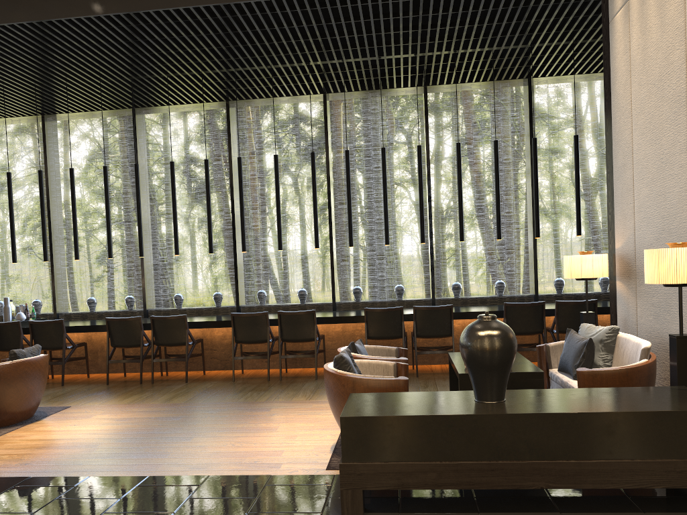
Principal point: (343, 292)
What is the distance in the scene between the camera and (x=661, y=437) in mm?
2898

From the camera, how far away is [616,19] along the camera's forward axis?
513 cm

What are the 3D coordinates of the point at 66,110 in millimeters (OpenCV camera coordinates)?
(-4337, -2849, 9307)

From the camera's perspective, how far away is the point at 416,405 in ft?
10.6

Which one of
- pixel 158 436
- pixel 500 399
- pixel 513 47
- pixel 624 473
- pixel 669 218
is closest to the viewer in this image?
pixel 624 473

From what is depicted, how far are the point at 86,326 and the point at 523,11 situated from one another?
6665 millimetres

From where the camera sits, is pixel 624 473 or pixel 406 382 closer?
pixel 624 473

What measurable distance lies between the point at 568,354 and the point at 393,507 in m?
2.33

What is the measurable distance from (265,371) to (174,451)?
340 centimetres

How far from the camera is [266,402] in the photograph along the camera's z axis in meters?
5.91

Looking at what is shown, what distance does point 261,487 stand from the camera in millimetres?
3521

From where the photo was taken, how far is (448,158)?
882cm

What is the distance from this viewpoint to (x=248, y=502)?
3301 millimetres

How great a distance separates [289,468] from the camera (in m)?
3.87

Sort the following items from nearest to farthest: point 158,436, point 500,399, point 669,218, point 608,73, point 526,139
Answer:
1. point 500,399
2. point 669,218
3. point 158,436
4. point 608,73
5. point 526,139

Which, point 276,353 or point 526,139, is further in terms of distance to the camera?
point 526,139

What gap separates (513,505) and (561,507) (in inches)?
9.2

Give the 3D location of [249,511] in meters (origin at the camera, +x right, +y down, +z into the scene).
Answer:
(-0.51, 1.18, 3.19)

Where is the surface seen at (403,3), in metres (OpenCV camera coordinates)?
(0.66, -3.17, 6.50)

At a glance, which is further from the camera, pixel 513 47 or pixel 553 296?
pixel 553 296

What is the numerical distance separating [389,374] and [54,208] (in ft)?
24.0

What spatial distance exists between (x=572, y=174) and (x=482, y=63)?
14.0 metres

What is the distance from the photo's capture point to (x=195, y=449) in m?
4.39
